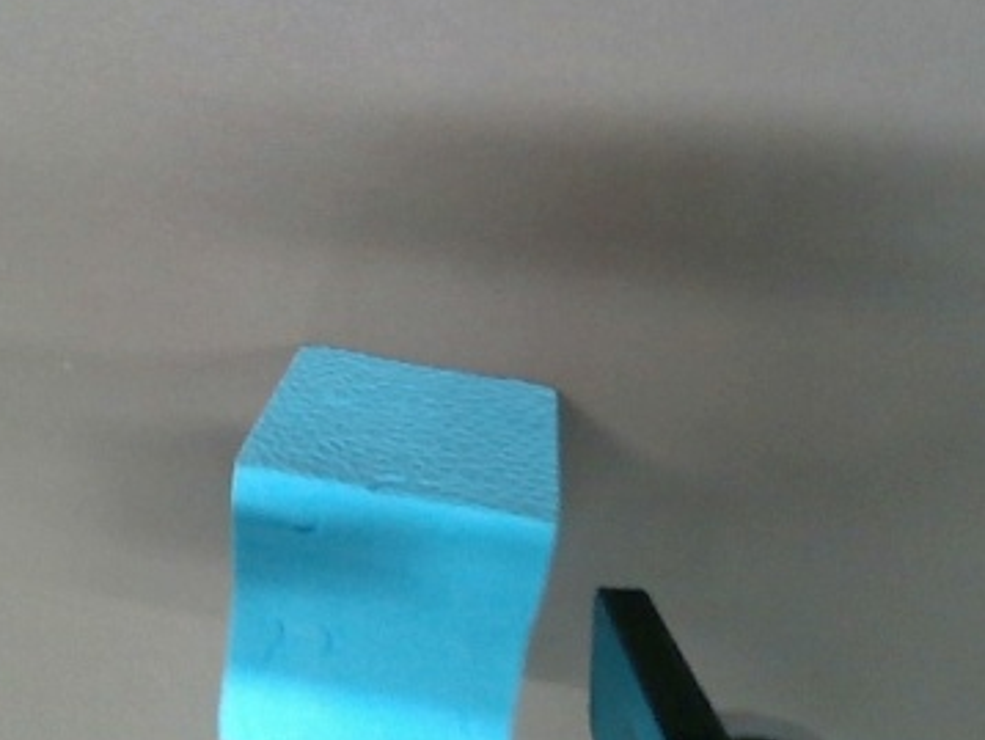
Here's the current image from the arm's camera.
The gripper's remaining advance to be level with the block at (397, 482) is 3.6 centimeters.
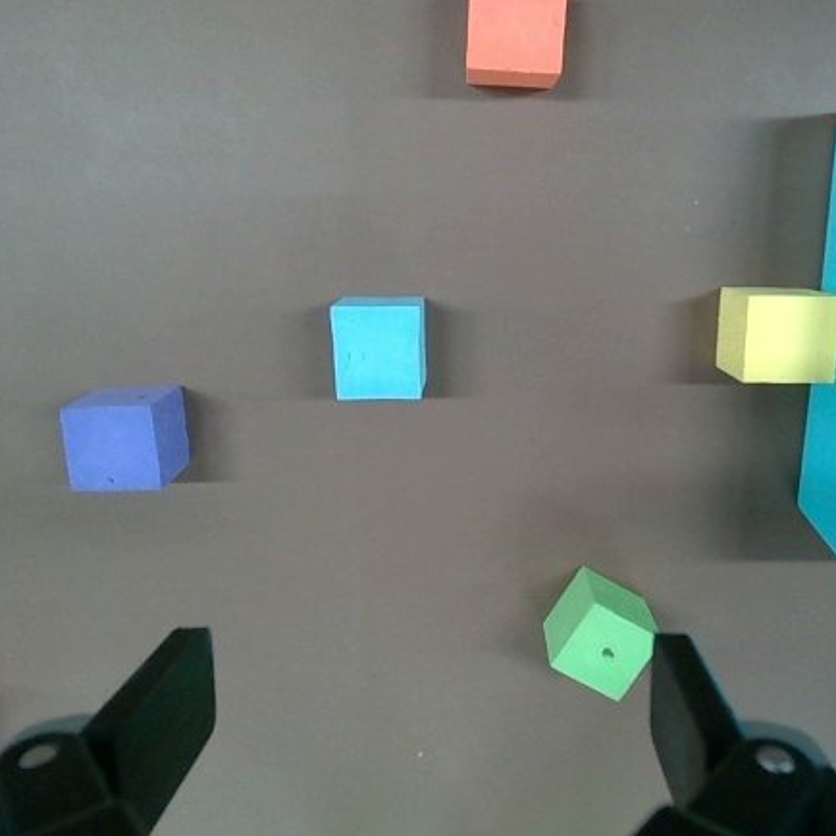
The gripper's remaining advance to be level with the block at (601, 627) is 35.9 centimeters.
